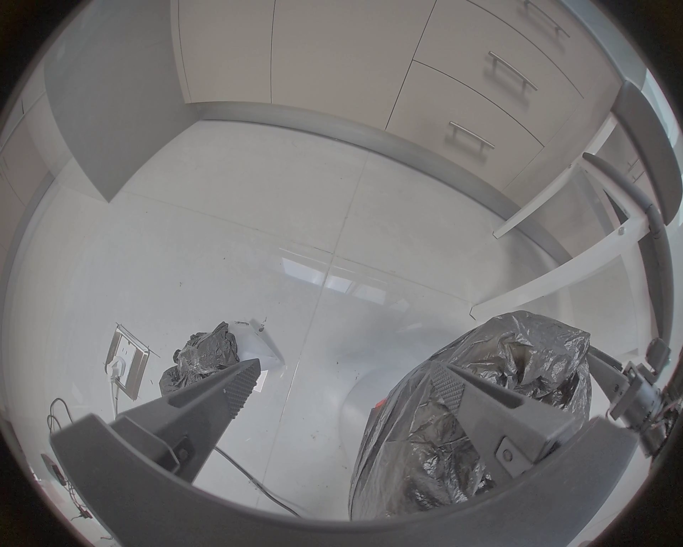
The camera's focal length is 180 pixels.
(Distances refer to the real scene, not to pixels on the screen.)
The point at (301, 212) lies at a distance from the point at (299, 271) of about 15 centimetres.
The distance of the point at (370, 273) from the point at (327, 370) is about 21 centimetres.
Measured from the camera, the point at (370, 187) is 49 centimetres away.
The z-distance from the camera to the point at (299, 271) is 36 centimetres.
